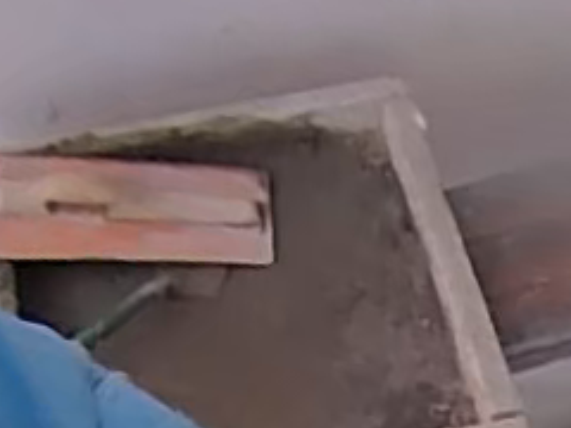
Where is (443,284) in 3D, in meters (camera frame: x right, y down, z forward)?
(0.210, 0.093, 1.743)

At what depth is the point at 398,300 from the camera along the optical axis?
5.676 feet

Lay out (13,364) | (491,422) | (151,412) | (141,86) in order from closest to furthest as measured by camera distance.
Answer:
(13,364) < (151,412) < (491,422) < (141,86)

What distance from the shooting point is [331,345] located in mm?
1723

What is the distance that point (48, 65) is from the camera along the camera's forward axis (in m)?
1.966

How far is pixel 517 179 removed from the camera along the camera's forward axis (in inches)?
75.04

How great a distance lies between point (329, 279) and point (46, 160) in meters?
0.407

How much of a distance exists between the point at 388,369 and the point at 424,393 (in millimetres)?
58

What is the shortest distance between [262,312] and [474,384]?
0.300 metres

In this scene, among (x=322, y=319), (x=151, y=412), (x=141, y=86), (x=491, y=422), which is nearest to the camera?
(x=151, y=412)

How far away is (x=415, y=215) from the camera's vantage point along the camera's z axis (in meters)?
1.813

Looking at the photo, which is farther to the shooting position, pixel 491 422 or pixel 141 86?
pixel 141 86

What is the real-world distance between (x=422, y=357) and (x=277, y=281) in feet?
0.740

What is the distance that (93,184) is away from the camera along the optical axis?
179.2 centimetres

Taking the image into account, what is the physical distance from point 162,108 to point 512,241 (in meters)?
0.560

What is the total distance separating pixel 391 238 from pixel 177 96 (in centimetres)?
43.6

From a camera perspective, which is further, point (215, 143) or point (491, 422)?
point (215, 143)

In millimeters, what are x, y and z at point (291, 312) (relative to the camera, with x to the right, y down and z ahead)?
(8, 131, 1750)

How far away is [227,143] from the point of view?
188.8 centimetres

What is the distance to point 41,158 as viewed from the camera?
5.854 ft

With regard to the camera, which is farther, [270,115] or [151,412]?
[270,115]

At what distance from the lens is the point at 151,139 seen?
188.7cm

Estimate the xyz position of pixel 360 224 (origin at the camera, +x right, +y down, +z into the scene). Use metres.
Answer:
(0.103, 0.015, 1.813)
